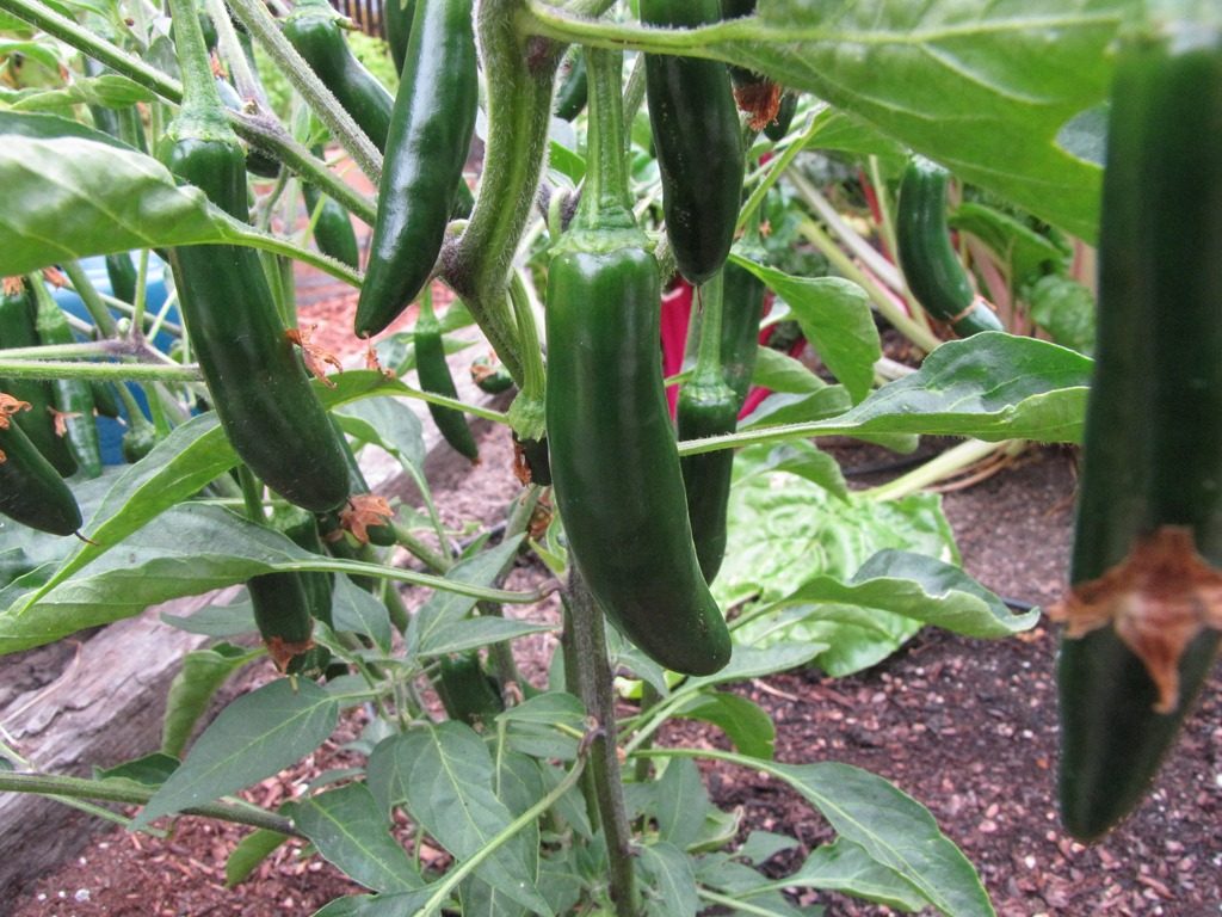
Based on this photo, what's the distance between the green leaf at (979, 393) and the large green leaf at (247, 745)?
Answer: 223mm
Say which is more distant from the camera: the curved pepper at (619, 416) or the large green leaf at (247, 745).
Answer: the large green leaf
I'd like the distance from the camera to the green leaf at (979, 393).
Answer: 377mm
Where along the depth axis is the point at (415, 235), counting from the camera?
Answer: 312mm
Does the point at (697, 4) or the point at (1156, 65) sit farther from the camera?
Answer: the point at (697, 4)
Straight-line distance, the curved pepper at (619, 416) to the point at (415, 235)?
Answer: 58mm
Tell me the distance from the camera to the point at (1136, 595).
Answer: 229mm
